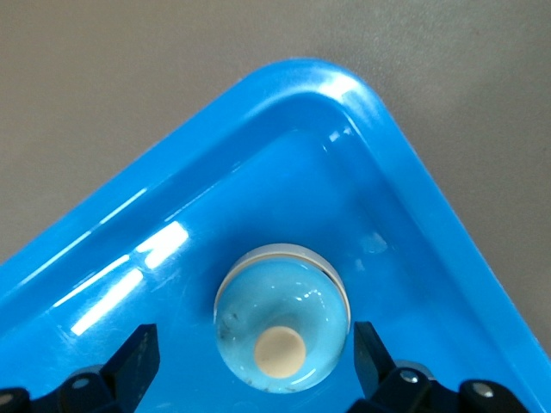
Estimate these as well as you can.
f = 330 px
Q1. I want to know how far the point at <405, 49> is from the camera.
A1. Approx. 5.9 in

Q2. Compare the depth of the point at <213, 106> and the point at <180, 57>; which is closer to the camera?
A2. The point at <213, 106>

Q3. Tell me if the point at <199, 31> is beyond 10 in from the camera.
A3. No

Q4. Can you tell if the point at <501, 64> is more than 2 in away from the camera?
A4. Yes

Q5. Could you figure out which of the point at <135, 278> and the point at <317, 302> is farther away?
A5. The point at <135, 278>

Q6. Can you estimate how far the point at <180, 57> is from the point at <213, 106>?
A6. Approx. 2.0 in

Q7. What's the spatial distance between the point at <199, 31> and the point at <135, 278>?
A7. Approx. 4.9 in

